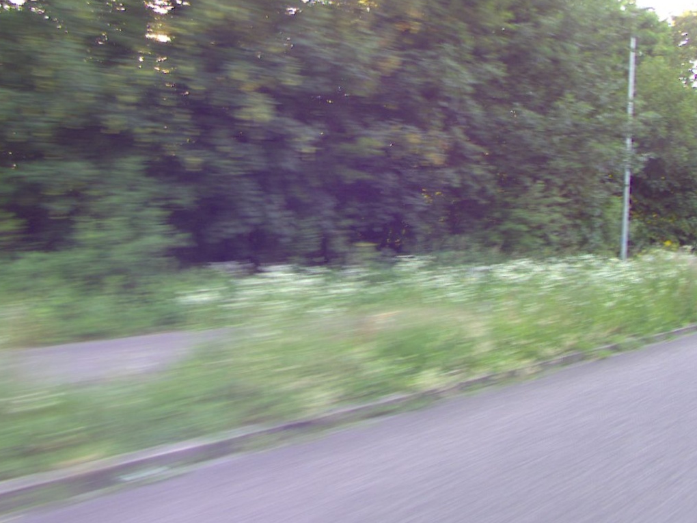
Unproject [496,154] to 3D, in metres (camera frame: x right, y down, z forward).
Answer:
(3.82, -2.73, 18.39)

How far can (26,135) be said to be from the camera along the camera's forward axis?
11.2 m

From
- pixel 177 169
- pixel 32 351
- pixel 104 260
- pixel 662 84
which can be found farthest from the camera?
pixel 662 84

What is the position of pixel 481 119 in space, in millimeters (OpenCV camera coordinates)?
(3192, -3351, 17000)

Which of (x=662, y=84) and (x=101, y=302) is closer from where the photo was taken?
(x=101, y=302)

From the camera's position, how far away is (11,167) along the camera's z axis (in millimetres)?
10631

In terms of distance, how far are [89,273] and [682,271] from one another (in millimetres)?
10441

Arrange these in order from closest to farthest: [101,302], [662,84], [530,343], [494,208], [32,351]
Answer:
[32,351], [530,343], [101,302], [494,208], [662,84]

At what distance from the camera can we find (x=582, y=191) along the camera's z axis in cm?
2088

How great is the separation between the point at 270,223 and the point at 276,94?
8.03ft

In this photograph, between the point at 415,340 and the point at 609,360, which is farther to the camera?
the point at 609,360

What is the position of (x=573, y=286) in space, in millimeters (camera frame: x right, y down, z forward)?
(3240, 342, 10412)

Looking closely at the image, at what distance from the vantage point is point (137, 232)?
37.3 ft

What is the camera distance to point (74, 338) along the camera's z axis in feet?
28.8

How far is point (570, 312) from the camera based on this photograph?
10123 mm

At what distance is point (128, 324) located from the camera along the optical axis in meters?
9.49

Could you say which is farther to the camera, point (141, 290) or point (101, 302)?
point (141, 290)

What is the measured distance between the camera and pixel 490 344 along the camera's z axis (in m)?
7.93

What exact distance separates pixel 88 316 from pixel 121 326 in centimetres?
48

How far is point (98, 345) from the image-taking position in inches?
323

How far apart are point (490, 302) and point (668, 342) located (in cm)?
273

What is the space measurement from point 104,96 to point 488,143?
10607 millimetres

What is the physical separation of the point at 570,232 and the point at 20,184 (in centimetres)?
1557
